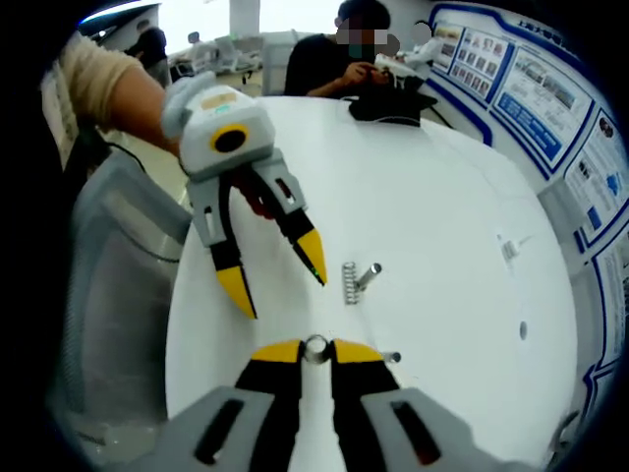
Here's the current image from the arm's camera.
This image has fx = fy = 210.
depth of point (451, 142) ... 50.8 centimeters.
distance camera to the pin at (371, 273) ... 20.4 centimeters.
point (214, 139)-point (375, 322) closer to camera ... Point (214, 139).
point (437, 198) z-depth ... 35.2 centimeters.
point (149, 167) z distance from camera ... 139.1 centimeters.
point (155, 279) depth estimate ... 25.0 centimeters.
d(the pin at (371, 273), point (451, 142)) ... 60.1 centimeters.
